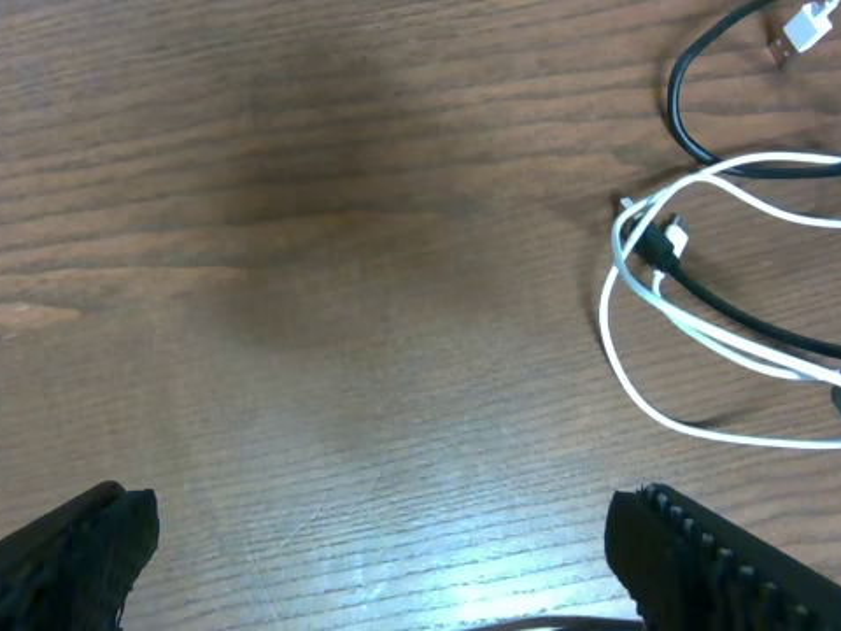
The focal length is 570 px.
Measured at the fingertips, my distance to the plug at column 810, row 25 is 28.0 cm.
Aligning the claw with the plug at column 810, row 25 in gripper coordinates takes 18.1 cm to the right and 7.8 cm up.
